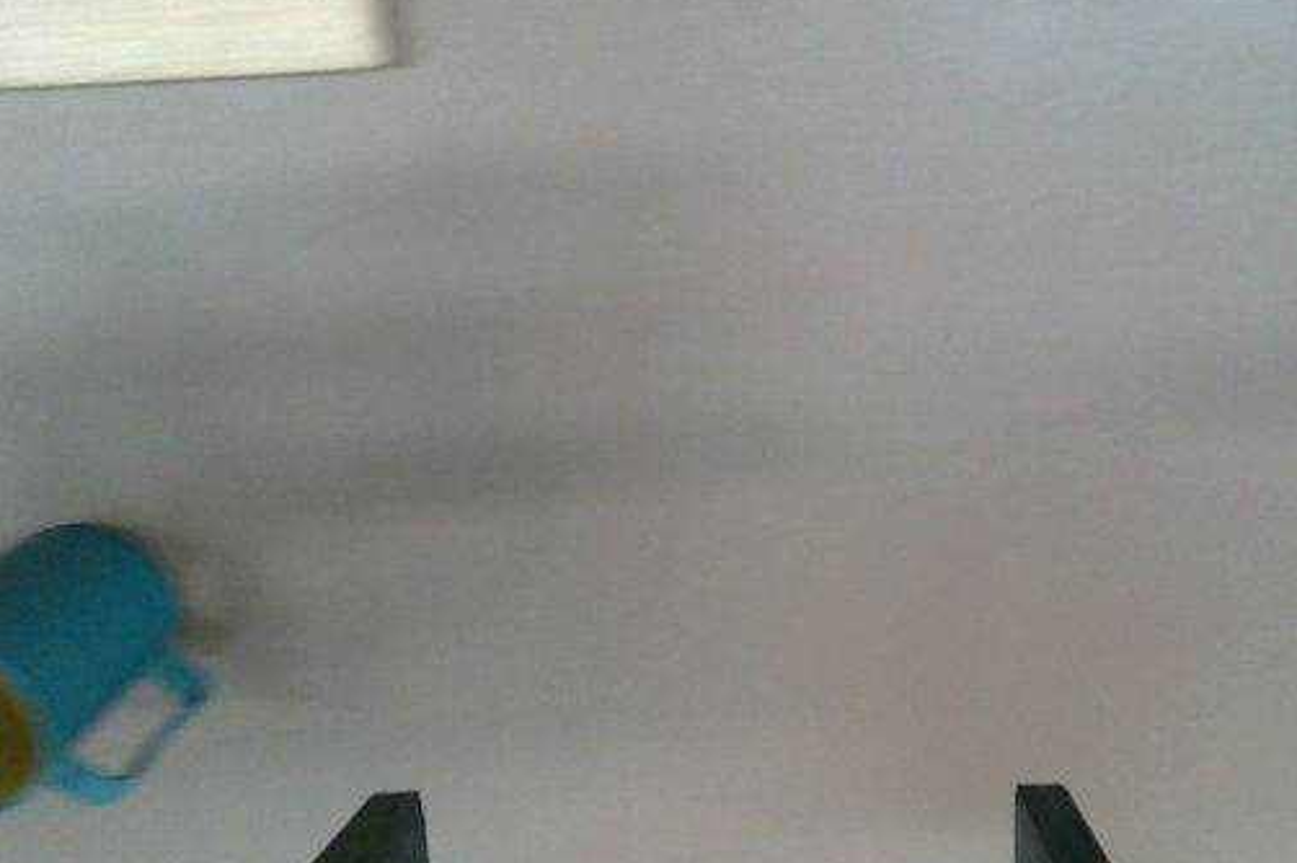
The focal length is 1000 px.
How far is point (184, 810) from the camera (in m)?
0.484
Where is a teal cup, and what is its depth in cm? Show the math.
Position in the image: (68, 618)
Edge pixels: (82, 525), (82, 799)
Span in the image = 799 − 525 = 274 px
Actual span ≈ 11.3 cm
Distance from the camera = focal length × actual span ÷ span in the image = 1000 × 11.3 ÷ 274 = 41.2 cm
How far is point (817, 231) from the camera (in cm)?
39.5
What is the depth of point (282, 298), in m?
0.400
